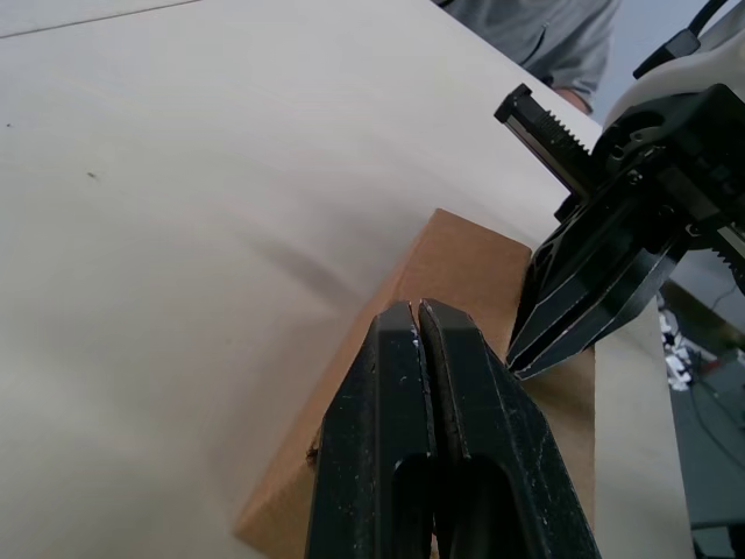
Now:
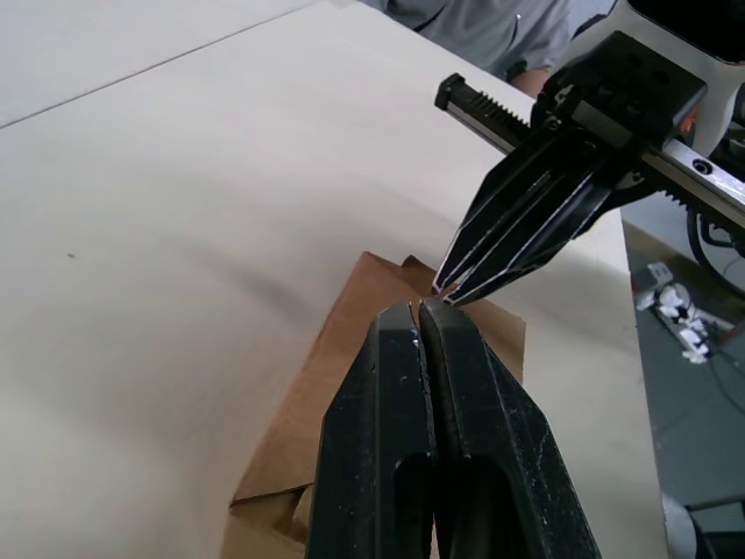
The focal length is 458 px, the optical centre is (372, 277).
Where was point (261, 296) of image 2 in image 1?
[300, 281]
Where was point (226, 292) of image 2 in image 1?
[265, 273]
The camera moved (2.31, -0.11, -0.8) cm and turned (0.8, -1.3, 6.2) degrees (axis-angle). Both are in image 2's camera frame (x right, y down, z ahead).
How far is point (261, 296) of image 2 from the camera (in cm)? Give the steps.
Same point in image 1: (300, 281)
Lens distortion: small
With the camera's turn undone = (300, 281) rotated by (-0.8, 1.3, -6.2) degrees = (312, 295)
Shift in x = 312 - 261 = 51 px
Pixels from centre = 312 - 372 = -60 px
Depth = (focal length * move right - pixels from centre * move ahead) / shift = (458 * 2.31 - (-60) * (-0.8)) / 51 = (1057.98 - 48) / 51 = 1009.98 / 51 = 19.8 cm
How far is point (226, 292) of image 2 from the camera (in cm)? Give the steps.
Same point in image 1: (265, 273)
Lens distortion: small
With the camera's turn undone = (265, 273) rotated by (-0.8, 1.3, -6.2) degrees = (276, 290)
Shift in x = 276 - 226 = 50 px
Pixels from centre = 276 - 372 = -96 px
Depth = (focal length * move right - pixels from centre * move ahead) / shift = (458 * 2.31 - (-96) * (-0.8)) / 50 = (1057.98 - 76.8) / 50 = 981.18 / 50 = 19.6 cm
